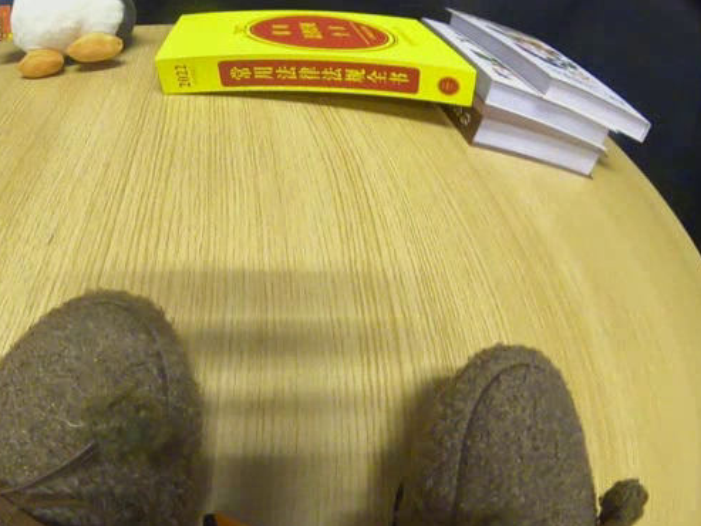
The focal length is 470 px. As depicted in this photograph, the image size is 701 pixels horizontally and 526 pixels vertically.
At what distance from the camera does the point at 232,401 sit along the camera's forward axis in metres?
0.191

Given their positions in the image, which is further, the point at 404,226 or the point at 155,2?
the point at 155,2

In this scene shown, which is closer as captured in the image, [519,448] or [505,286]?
[519,448]

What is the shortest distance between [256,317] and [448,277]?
118mm

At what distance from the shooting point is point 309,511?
0.551ft

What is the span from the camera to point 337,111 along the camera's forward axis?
38.2 cm

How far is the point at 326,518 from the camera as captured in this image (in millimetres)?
168

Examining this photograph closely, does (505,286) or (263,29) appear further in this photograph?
(263,29)

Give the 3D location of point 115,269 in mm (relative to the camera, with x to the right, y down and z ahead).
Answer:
(-122, 2, 224)

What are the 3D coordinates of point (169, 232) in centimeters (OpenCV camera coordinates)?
(-10.1, -2.1, 25.1)

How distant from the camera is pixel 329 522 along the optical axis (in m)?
0.167

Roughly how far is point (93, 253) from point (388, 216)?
0.180 m

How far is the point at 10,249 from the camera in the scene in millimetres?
217

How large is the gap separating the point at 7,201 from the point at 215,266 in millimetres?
156

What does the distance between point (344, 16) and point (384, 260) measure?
0.355m

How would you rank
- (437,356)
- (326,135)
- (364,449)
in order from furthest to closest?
(326,135) > (437,356) > (364,449)

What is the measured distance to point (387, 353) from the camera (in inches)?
9.01

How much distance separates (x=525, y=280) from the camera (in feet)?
0.954

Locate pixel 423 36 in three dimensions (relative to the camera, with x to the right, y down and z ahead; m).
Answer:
(0.103, -0.258, 0.423)

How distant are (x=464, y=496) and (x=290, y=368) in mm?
109

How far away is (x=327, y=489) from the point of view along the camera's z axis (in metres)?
0.177

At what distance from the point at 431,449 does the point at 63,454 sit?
4.66 inches

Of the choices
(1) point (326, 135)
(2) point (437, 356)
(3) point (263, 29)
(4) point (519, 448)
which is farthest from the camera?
(3) point (263, 29)
